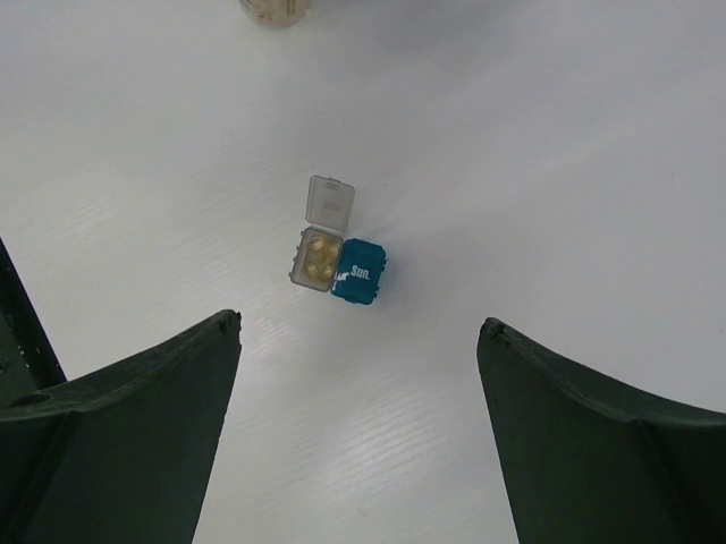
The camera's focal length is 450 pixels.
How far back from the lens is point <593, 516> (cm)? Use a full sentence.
Judging by eye, point <593, 516> is 7.4 cm from the camera.
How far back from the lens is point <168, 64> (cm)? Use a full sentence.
Judging by eye, point <168, 64> is 31.3 cm from the camera.
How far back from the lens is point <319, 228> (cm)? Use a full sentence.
Judging by eye, point <319, 228> is 29.3 cm from the camera.
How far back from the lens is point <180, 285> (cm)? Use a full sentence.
Judging by eye, point <180, 285> is 30.6 cm from the camera.
